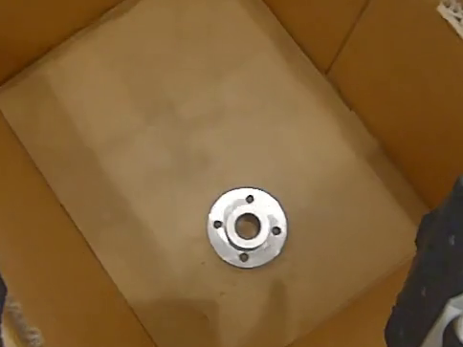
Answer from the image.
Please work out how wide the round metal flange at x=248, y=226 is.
57 mm.

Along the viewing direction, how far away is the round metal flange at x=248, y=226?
330 mm.

